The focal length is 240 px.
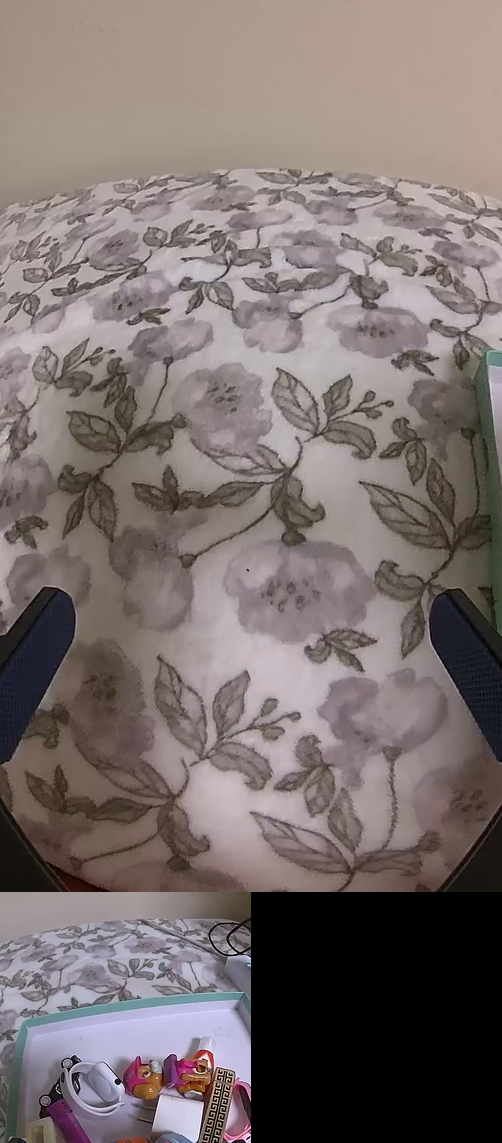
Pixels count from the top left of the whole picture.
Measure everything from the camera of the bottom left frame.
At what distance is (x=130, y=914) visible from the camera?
1.763 ft

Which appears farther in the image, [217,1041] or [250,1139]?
[217,1041]

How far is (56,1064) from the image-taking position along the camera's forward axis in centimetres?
26.8

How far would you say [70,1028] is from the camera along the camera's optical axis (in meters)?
0.30

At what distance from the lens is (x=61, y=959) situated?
16.73 inches

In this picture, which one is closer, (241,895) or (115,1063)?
(115,1063)

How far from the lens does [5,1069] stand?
27.3 cm

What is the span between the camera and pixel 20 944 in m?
0.50

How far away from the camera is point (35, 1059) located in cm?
27.6

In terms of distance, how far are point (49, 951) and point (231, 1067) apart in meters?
0.39

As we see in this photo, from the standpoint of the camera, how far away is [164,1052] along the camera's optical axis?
0.879 feet

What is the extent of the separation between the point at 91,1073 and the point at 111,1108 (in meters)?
0.04

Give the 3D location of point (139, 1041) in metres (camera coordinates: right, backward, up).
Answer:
(0.017, -0.281, -0.029)

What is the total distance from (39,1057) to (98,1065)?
104mm

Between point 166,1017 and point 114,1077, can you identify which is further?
point 166,1017

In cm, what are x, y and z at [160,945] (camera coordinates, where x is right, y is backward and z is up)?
(6.4, -43.0, 13.8)

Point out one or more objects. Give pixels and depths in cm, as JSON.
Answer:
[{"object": "white watch", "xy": [95, 1092], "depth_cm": 23.8}, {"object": "pink watch", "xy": [247, 1107], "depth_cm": 20.2}, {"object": "patterned bar", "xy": [216, 1111], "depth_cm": 18.5}, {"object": "purple bar", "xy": [75, 1138], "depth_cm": 18.3}, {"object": "white adapter", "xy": [174, 1117], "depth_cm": 18.8}]
